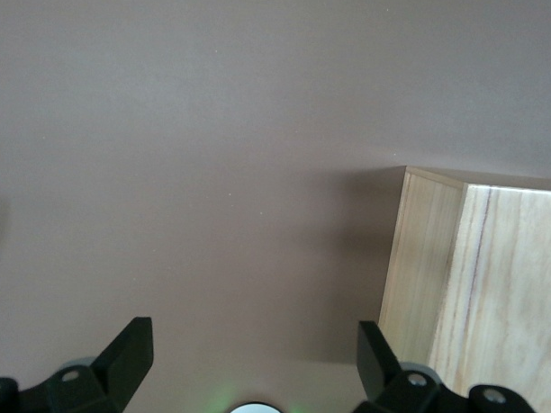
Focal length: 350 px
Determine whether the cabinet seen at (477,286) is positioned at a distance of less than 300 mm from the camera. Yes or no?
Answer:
no
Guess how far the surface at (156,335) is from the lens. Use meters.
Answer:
0.706 m
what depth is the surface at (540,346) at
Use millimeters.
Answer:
459 mm
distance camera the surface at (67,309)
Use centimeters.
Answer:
69.7 cm
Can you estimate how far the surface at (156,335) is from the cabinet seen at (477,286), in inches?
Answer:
23.2 in
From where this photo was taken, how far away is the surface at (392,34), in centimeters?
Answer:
57.9 cm
